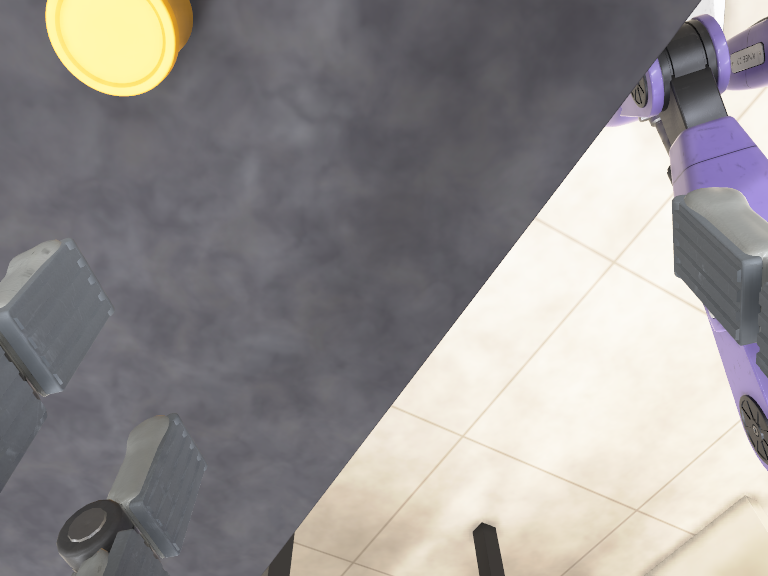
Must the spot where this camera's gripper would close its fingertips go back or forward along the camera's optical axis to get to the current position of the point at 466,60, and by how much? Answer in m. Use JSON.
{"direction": "forward", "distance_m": 0.259}

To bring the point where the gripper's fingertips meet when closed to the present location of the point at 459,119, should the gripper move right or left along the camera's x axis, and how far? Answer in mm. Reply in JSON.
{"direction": "right", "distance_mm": 47}

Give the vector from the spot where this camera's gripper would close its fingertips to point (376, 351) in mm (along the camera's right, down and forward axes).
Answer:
(-10, 49, 381)

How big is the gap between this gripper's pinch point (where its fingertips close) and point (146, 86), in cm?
26.4

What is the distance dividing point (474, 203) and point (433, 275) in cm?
6.6

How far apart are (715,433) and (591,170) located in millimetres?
862

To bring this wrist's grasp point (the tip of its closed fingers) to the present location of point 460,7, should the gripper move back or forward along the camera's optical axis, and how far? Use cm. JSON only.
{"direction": "forward", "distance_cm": 24.3}

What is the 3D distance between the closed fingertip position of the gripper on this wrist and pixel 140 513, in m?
0.08

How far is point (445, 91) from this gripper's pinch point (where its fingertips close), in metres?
0.30

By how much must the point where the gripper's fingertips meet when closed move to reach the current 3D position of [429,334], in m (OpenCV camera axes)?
(0.034, 0.035, 0.372)

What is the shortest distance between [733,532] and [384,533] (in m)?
0.98

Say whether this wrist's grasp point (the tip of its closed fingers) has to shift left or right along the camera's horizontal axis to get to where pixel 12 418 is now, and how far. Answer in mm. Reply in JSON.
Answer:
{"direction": "left", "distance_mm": 68}

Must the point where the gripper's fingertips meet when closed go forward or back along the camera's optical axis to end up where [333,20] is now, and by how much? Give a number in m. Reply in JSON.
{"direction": "forward", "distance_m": 0.245}

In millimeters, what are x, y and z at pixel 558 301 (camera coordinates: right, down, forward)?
(398, 31, 1470)

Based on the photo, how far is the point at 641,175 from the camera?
131.2 cm

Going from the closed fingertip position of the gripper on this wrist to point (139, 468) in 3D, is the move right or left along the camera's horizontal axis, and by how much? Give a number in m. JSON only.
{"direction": "left", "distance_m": 0.062}

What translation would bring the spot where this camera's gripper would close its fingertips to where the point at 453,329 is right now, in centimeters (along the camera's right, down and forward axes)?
(15.9, 9.4, 135.2)

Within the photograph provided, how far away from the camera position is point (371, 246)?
0.48 metres

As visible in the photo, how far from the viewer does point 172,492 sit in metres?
0.16

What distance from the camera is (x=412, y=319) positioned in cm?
51.8
